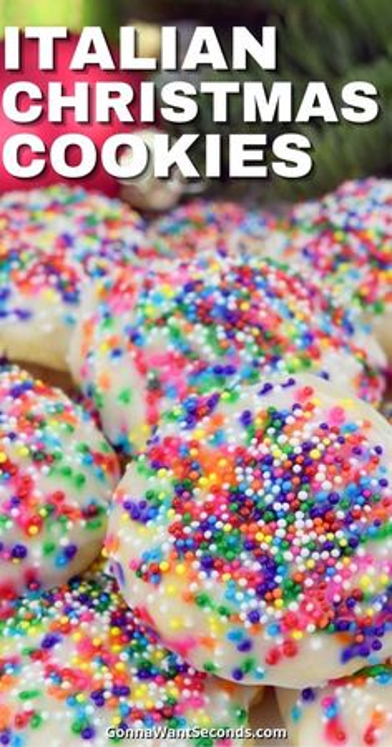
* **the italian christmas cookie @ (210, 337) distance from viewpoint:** 27.9 centimetres
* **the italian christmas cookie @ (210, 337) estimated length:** 4.8 centimetres
